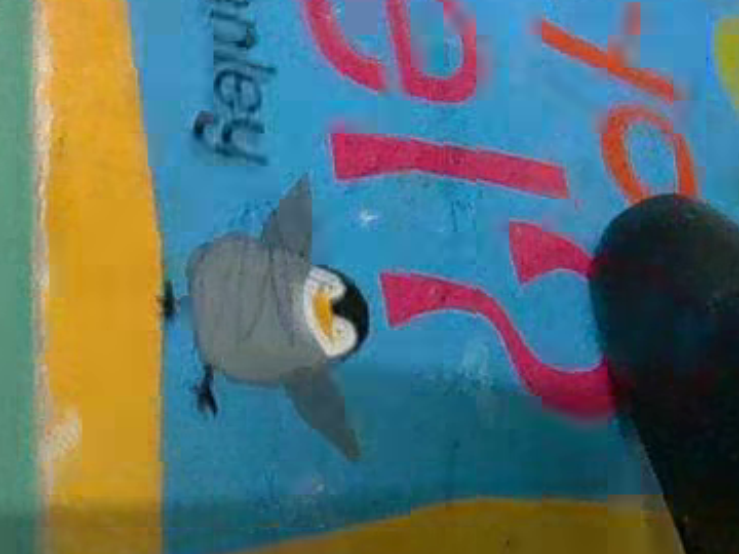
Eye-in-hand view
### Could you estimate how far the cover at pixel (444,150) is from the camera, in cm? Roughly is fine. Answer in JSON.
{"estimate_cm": 9}

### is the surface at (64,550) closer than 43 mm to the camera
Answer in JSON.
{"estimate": false}

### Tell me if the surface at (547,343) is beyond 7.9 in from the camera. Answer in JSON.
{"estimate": false}

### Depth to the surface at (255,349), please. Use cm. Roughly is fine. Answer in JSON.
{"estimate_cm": 7}

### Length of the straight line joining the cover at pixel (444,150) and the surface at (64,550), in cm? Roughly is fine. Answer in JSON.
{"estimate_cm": 6}

